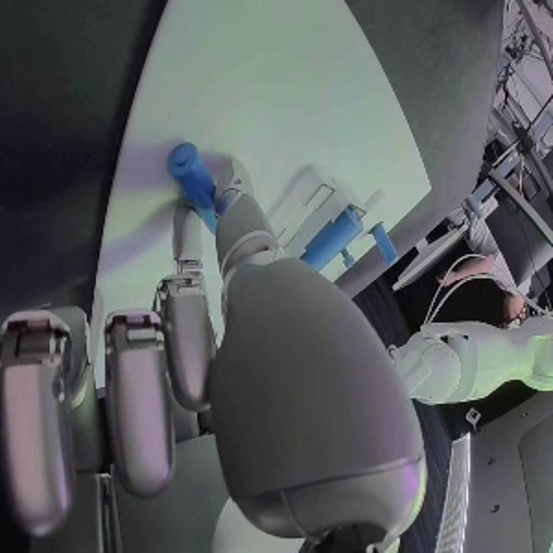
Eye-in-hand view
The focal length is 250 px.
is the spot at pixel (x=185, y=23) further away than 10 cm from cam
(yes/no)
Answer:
no
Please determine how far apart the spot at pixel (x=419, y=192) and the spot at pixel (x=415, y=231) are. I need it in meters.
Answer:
0.230 m
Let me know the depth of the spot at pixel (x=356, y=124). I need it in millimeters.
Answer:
147 mm
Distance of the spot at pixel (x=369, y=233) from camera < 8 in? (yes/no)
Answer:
no
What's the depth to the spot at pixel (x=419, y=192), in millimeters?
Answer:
320 mm
